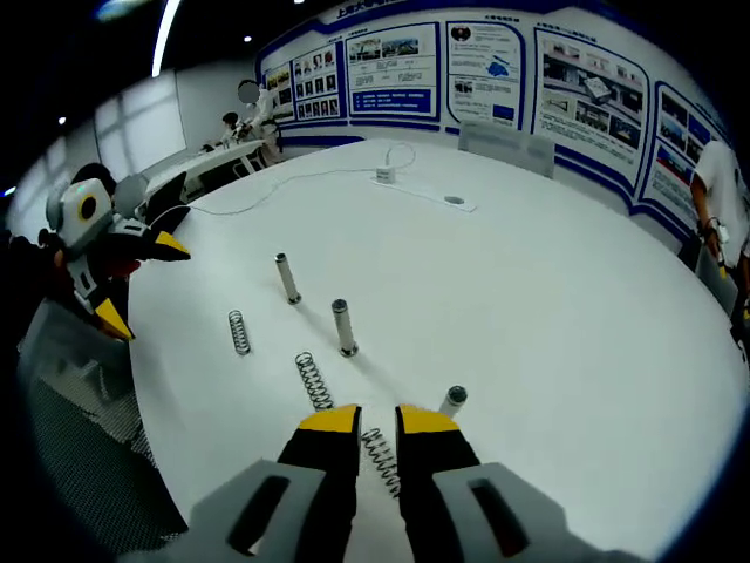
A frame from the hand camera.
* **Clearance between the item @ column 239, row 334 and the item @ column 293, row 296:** 0.055 m
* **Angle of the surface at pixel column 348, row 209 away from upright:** 90°
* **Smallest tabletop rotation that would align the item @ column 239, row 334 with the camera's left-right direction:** 57°
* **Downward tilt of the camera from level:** 41°
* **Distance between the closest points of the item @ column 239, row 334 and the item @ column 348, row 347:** 0.092 m
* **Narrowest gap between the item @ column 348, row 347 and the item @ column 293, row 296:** 0.079 m
